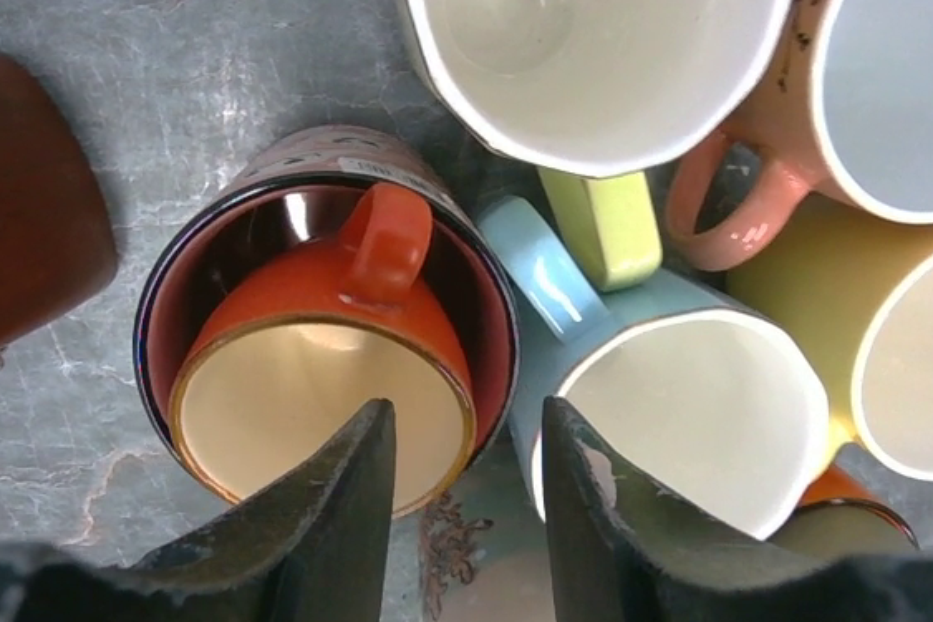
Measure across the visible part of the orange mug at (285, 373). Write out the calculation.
True span ~ 6.0 cm
Edge pixels: (173, 400), (454, 334)
Span in pixels = sqrt((454 - 173)**2 + (400 - 334)**2) = 289 px
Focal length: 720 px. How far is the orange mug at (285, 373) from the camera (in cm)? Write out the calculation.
Distance from the camera = focal length * true span / span in pixels = 720 * 6.0 / 289 = 14.9 cm
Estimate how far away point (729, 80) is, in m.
0.161
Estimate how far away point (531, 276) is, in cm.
18.0
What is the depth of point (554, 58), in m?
0.242
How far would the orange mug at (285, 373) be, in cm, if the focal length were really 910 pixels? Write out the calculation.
Distance from the camera = focal length * true span / span in pixels = 910 * 6.0 / 289 = 18.9 cm
